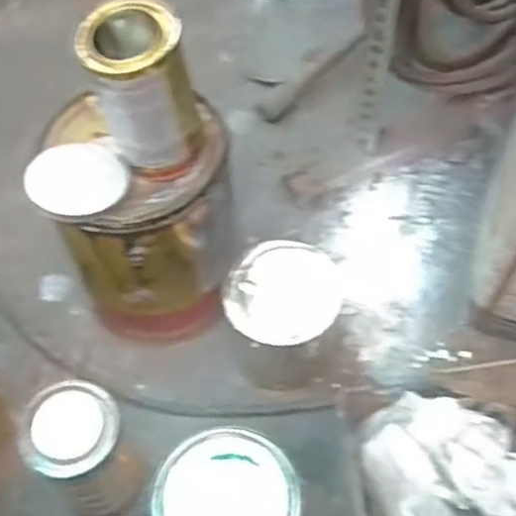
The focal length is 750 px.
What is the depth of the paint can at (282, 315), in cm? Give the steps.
Edges: (282, 240), (282, 390)
Real size ≈ 13.9 cm
Size in pixels = 390 - 240 = 150 px
Distance = focal length · real size / size in pixels = 750 · 13.9 / 150 = 69.5 cm
